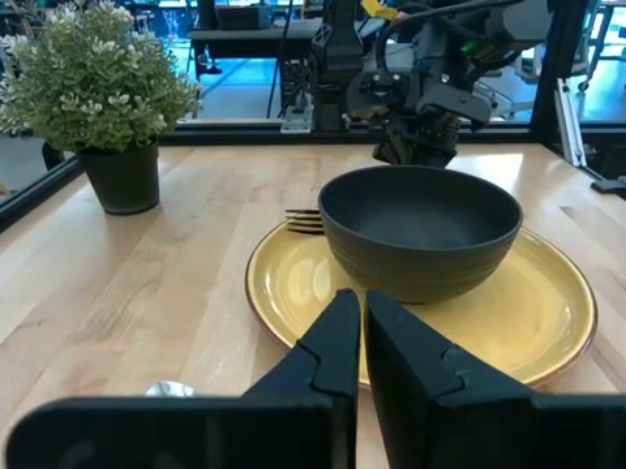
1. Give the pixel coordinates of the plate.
[544, 306]
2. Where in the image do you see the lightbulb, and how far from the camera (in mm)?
Not in this picture
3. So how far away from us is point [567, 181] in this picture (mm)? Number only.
563
